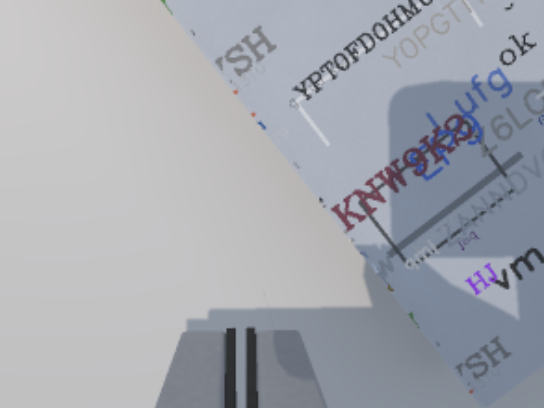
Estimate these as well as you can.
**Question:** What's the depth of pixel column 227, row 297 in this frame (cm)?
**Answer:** Around 23.0 centimeters.

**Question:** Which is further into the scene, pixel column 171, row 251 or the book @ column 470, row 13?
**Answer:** Farther: pixel column 171, row 251

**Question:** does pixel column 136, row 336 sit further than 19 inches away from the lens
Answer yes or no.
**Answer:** No

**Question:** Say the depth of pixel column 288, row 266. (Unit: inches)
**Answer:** Approximately 9.0 inches.

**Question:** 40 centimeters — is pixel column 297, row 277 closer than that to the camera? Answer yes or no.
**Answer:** Yes

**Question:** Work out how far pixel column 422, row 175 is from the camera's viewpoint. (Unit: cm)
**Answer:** 20.0 centimeters, roughly.

